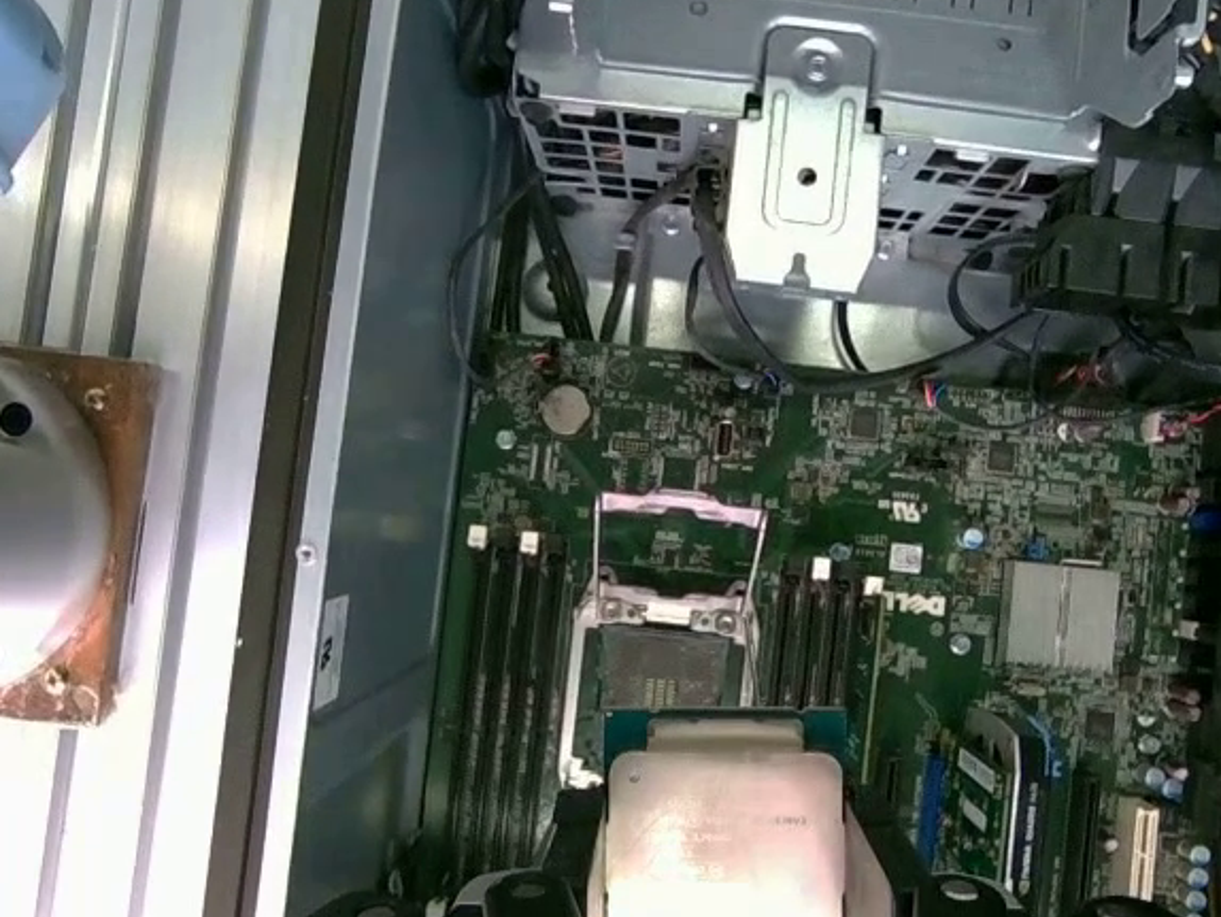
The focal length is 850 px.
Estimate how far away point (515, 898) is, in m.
0.103
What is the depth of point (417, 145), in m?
0.237
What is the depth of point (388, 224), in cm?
21.9
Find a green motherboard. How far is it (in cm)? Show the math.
Position in the image: (966, 586)
Edge pixels: (448, 614), (1179, 647)
Apparent size = √((1179 - 448)² + (647 - 614)²) = 732 px
Actual size ≈ 30.2 cm
Distance from the camera = focal length × actual size / apparent size = 850 × 30.2 / 732 = 35.1 cm
